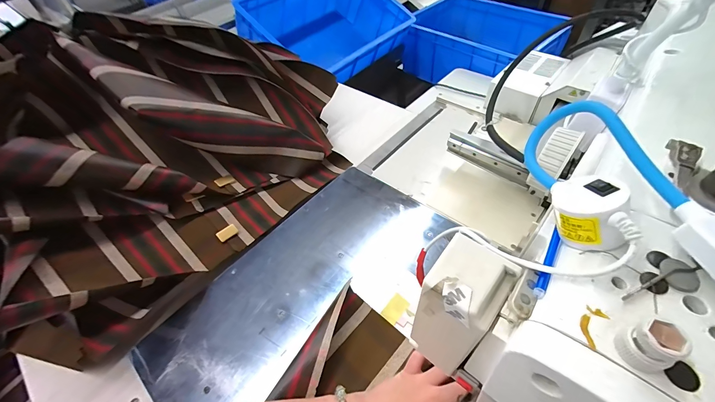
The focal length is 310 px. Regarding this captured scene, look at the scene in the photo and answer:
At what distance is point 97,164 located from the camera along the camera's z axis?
1.425ft

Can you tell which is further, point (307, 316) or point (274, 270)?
point (274, 270)

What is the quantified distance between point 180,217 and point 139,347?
0.187 metres

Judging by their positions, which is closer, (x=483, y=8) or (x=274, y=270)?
(x=274, y=270)

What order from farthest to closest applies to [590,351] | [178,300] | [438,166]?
[438,166]
[178,300]
[590,351]

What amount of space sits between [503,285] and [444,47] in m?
1.132

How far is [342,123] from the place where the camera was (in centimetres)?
72.3

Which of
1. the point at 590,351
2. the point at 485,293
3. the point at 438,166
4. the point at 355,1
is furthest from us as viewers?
the point at 355,1

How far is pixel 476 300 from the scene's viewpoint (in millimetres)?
173

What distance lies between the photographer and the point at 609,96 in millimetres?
310

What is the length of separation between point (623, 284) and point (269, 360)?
14.99 inches

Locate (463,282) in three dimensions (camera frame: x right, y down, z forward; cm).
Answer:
(6.1, 4.7, 17.9)

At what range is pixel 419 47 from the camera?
117.4cm

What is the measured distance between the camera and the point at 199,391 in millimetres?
377

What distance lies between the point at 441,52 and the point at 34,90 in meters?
1.104

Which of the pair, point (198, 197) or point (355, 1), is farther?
point (355, 1)

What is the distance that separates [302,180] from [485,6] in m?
1.190

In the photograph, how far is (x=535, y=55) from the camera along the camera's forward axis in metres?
0.742

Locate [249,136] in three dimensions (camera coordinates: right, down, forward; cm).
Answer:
(-19.5, -11.7, 56.0)

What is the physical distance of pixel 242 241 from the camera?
0.514m

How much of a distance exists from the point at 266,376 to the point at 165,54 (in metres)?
0.539

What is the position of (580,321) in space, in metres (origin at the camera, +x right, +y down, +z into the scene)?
(0.112, 0.061, 0.156)

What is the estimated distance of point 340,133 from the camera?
71.4cm
